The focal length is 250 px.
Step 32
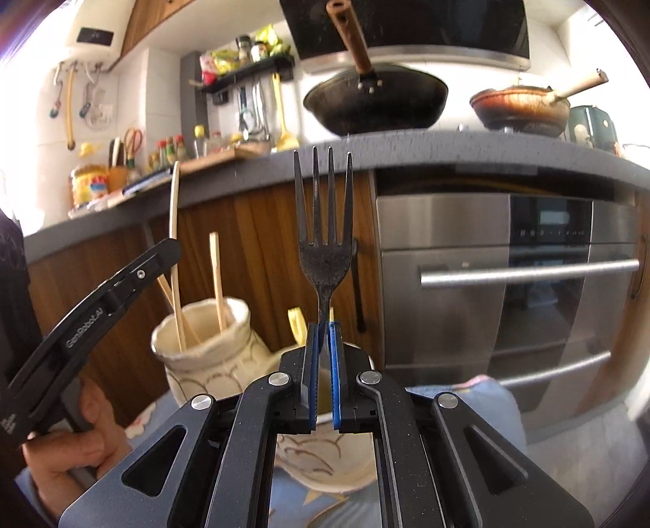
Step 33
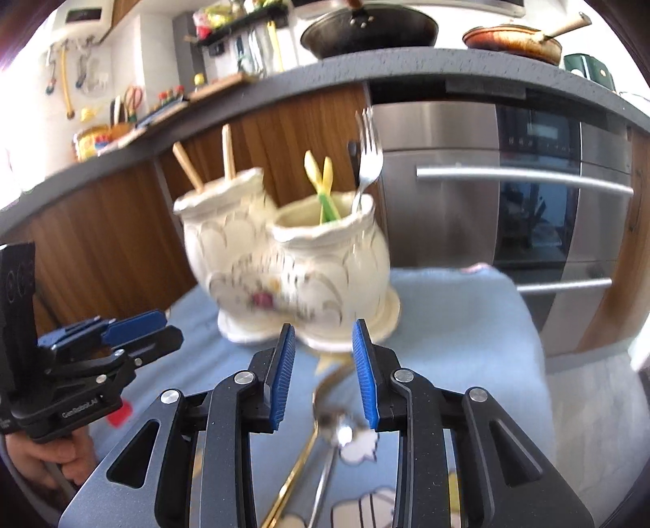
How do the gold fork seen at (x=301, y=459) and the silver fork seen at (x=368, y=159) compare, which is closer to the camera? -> The gold fork
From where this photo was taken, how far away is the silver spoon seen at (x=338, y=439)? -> 5.5 inches
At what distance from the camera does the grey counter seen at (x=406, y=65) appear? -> 9.6 inches
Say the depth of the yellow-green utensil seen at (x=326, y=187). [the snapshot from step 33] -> 7.8 inches
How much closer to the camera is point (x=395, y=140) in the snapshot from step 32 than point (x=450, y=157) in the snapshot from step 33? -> 2.2 inches
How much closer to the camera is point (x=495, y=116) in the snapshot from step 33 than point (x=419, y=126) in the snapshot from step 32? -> 8.3 inches
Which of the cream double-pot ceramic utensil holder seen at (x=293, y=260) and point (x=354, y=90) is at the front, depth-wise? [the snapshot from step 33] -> The cream double-pot ceramic utensil holder seen at (x=293, y=260)
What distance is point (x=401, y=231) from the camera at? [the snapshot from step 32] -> 13.1 inches
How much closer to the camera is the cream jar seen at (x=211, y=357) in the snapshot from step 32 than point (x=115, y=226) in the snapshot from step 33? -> 8.8 inches
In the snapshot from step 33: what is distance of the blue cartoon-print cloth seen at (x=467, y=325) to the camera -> 7.8 inches
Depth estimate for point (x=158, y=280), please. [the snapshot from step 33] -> 18.6 inches
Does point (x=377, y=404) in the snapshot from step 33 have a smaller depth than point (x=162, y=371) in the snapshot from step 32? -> Yep
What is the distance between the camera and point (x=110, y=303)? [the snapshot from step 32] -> 3.2 inches
